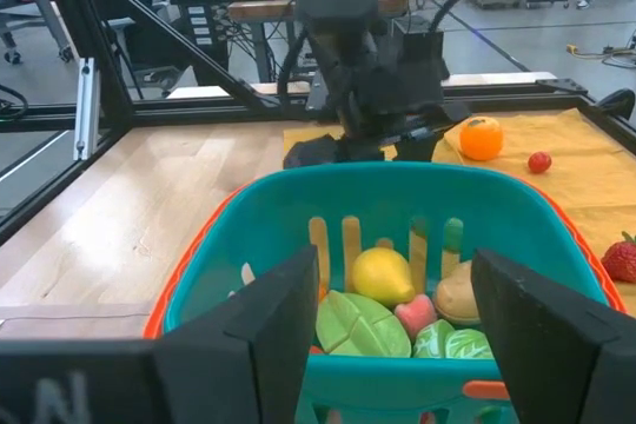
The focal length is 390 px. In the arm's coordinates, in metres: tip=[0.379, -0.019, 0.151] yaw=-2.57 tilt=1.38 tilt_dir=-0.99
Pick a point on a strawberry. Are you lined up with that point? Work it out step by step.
Strawberry: pixel (627, 258)
Spot straight below the gripper: below the image
Gap right in the image ~ 0.199 m
Gap up in the image ~ 0.157 m
Image right, in the arm's axes = (cos(yaw), sin(yaw)) = (cos(-2.57), sin(-2.57)) = (-0.841, -0.541)
Image up, in the arm's axes = (-sin(yaw), cos(yaw)) = (0.541, -0.841)
Move = gap right * image right + gap up * image up = 0.199 * (-0.841, -0.541) + 0.157 * (0.541, -0.841) = (-0.082, -0.240) m
Target = tip + move = (0.379, -0.019) + (-0.082, -0.240) = (0.297, -0.259) m
Distance to move = sqrt((-0.082)**2 + (-0.240)**2) = 0.254 m
Lined up (within 0.02 m)? 0.254 >= 0.02, so no
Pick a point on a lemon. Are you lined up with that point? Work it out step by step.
Lemon: pixel (383, 273)
Spot straight below the gripper: below the image
Gap right in the image ~ 0.003 m
Gap up in the image ~ 0.128 m
Image right, in the arm's axes = (cos(yaw), sin(yaw)) = (cos(-2.57), sin(-2.57)) = (-0.841, -0.541)
Image up, in the arm's axes = (-sin(yaw), cos(yaw)) = (0.541, -0.841)
Move = gap right * image right + gap up * image up = 0.003 * (-0.841, -0.541) + 0.128 * (0.541, -0.841) = (0.067, -0.109) m
Target = tip + move = (0.379, -0.019) + (0.067, -0.109) = (0.446, -0.128) m
Distance to move = sqrt(0.067**2 + (-0.109)**2) = 0.128 m
Lined up (within 0.02 m)? 0.128 >= 0.02, so no
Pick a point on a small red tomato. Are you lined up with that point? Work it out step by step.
Small red tomato: pixel (538, 163)
Spot straight below the gripper: below the image
Gap right in the image ~ 0.191 m
Gap up in the image ~ 0.322 m
Image right, in the arm's axes = (cos(yaw), sin(yaw)) = (cos(-2.57), sin(-2.57)) = (-0.841, -0.541)
Image up, in the arm's axes = (-sin(yaw), cos(yaw)) = (0.541, -0.841)
Move = gap right * image right + gap up * image up = 0.191 * (-0.841, -0.541) + 0.322 * (0.541, -0.841) = (0.014, -0.374) m
Target = tip + move = (0.379, -0.019) + (0.014, -0.374) = (0.393, -0.393) m
Distance to move = sqrt(0.014**2 + (-0.374)**2) = 0.374 m
Lined up (within 0.02 m)? 0.374 >= 0.02, so no
